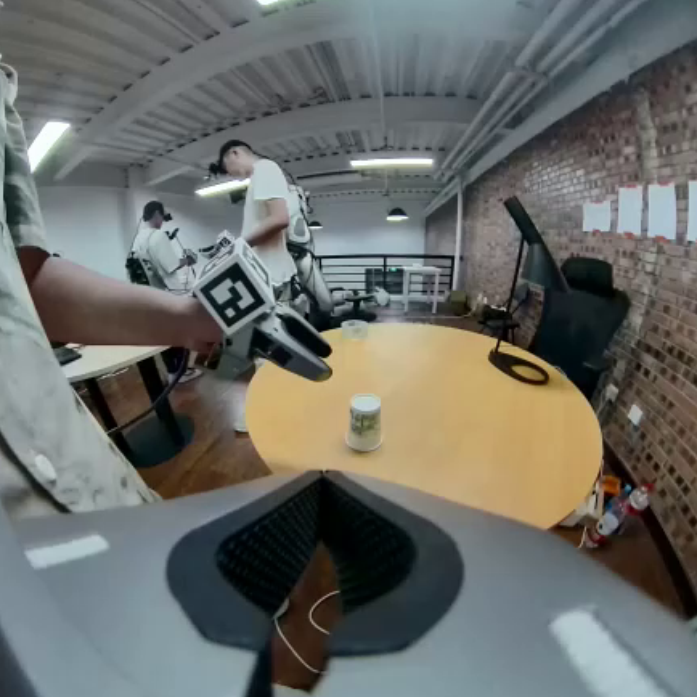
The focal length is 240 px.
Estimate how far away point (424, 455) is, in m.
0.40
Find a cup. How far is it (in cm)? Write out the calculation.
Pixel: (365, 421)
Edges: (363, 394), (363, 452)
Size in pixels = 452 - 394 = 58 px
Physical size: about 10.6 cm
Depth = focal length * physical size / size in pixels = 240 * 10.6 / 58 = 43.9 cm
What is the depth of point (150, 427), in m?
1.48
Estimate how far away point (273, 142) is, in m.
2.41
